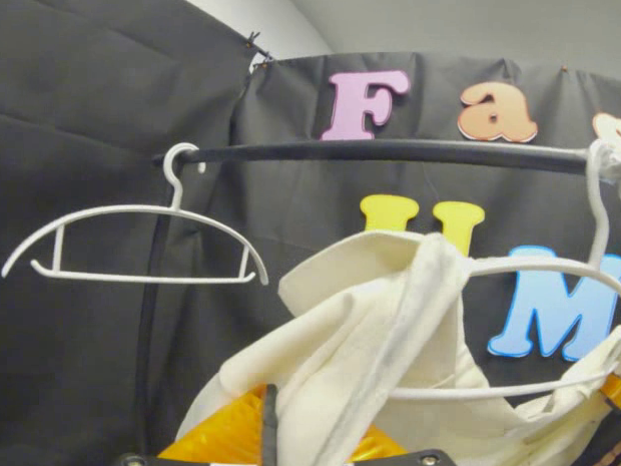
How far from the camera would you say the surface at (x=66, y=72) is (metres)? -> approx. 0.617 m
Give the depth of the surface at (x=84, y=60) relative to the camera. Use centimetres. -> approx. 65.4 cm
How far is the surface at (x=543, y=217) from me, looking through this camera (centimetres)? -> approx. 71.3 cm
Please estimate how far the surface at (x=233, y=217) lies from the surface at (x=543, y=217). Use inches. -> approx. 37.7 in
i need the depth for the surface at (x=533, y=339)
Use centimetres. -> approx. 61.4 cm
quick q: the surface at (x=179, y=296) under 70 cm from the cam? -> no
